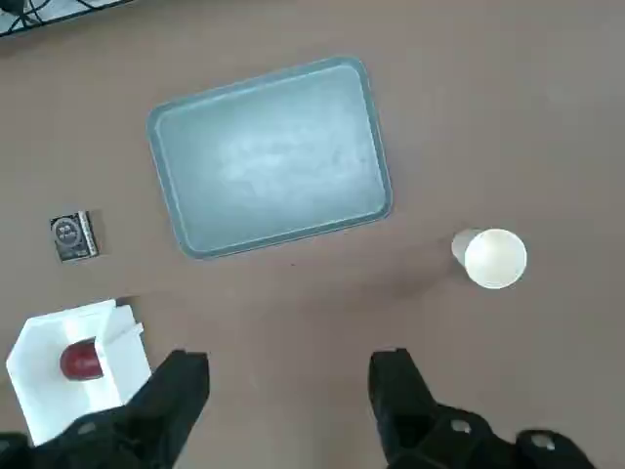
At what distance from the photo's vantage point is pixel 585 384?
23.75 inches

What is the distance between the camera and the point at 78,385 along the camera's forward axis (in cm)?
65.2

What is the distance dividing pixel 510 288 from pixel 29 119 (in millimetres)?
821

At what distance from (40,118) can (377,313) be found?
0.633m

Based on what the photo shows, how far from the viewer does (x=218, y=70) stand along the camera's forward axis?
0.581 m

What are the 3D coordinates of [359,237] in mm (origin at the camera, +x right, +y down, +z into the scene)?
(70, -1, 598)

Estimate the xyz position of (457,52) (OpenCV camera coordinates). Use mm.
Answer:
(209, -275, 553)

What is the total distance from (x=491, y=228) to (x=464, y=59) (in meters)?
0.256

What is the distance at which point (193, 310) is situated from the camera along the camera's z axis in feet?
2.078

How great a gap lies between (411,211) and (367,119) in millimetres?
156

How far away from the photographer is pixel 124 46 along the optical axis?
0.586 metres

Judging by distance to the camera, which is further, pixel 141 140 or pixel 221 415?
pixel 221 415

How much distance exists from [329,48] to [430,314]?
44.0cm

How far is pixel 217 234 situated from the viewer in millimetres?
612

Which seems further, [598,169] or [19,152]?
[19,152]

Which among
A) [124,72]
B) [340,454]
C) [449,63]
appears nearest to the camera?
[449,63]

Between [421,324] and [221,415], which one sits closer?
[421,324]

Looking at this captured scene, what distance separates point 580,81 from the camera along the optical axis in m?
0.547

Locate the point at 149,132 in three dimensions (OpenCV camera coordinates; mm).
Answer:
(-263, -169, 598)

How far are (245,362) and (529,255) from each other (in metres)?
0.491

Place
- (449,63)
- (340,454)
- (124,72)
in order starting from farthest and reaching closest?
1. (340,454)
2. (124,72)
3. (449,63)

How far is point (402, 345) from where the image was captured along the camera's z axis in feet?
2.021

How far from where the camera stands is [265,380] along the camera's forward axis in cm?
64.0
